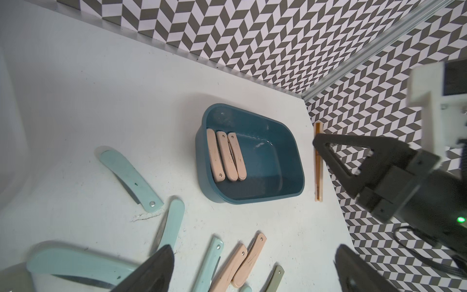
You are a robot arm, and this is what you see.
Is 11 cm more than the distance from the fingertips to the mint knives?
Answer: no
